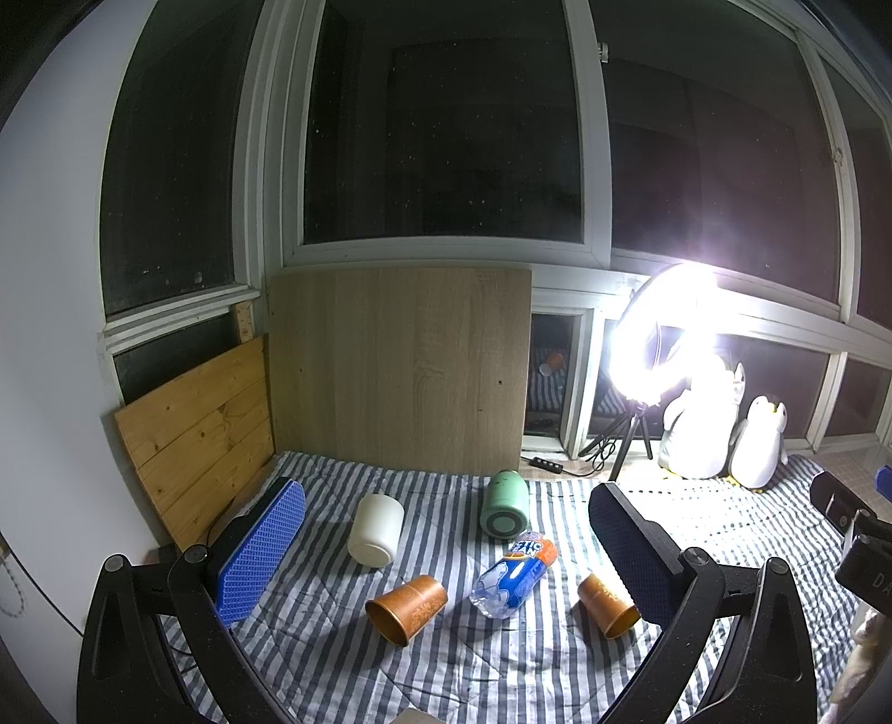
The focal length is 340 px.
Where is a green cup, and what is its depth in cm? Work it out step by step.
Position in the image: (504, 504)
Edge pixels: (481, 504), (529, 506)
Apparent span = √((529 - 481)² + (506 - 504)²) = 48 px
Actual span ≈ 7.5 cm
Distance = focal length · actual span / apparent span = 340 · 7.5 / 48 = 53.1 cm
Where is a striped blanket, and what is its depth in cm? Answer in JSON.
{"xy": [335, 658], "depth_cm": 29.7}
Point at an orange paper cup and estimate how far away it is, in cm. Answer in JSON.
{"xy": [406, 608], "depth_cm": 32.6}
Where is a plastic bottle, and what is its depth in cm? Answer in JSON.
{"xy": [514, 564], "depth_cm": 38.9}
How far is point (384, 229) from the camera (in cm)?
64.6
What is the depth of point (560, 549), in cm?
47.6
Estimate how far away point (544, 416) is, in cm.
78.1
